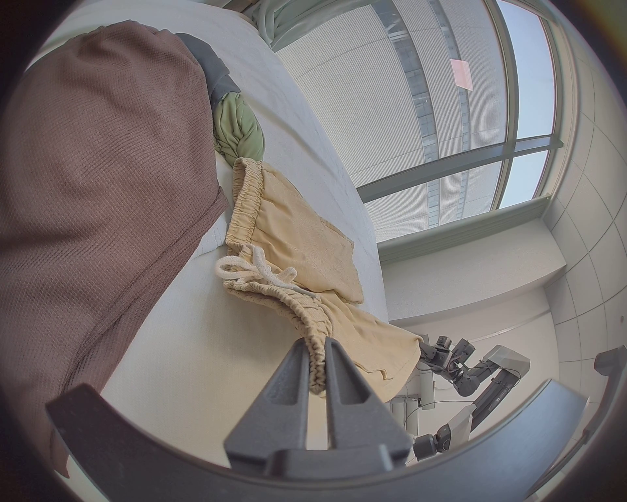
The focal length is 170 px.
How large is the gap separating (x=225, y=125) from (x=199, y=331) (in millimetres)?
244

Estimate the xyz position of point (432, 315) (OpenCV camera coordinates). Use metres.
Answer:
(1.492, 0.810, 1.768)

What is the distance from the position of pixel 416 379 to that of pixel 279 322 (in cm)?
272.0

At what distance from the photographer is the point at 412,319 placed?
187.9 cm

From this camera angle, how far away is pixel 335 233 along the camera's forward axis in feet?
1.565

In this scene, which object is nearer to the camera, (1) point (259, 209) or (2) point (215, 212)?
(2) point (215, 212)

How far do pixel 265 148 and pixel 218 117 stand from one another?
13.7 cm

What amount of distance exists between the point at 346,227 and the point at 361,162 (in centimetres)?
96.4

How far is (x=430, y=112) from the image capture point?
85.4cm

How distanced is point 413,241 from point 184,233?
2094 millimetres

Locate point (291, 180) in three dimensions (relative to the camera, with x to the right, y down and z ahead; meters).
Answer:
(-0.048, -0.153, 0.351)

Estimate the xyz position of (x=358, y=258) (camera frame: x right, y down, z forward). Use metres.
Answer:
(0.193, 0.029, 0.703)

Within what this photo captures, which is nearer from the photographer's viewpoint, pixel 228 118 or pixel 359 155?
pixel 228 118

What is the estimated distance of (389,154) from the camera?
121.4cm

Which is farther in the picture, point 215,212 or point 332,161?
point 332,161

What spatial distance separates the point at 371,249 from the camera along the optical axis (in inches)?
44.42

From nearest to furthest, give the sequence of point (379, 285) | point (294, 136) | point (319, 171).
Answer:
point (294, 136) < point (319, 171) < point (379, 285)

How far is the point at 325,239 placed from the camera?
36.4 cm

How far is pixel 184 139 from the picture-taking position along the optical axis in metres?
0.114

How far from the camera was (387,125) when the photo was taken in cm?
100.5

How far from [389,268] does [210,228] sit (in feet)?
7.658

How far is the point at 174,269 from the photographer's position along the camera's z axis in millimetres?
113

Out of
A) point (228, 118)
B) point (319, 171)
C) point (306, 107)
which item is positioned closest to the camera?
point (228, 118)
